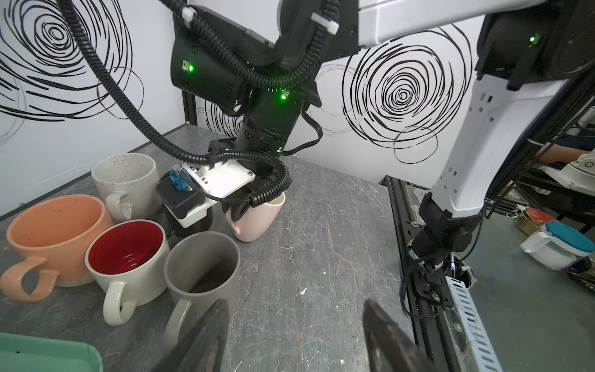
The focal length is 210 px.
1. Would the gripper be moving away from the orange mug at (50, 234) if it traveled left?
no
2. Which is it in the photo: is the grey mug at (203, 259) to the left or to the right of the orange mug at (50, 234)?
right
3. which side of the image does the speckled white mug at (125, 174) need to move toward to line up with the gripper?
right
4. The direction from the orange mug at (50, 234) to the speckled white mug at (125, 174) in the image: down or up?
up
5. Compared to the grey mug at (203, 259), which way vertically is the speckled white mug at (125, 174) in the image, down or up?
up
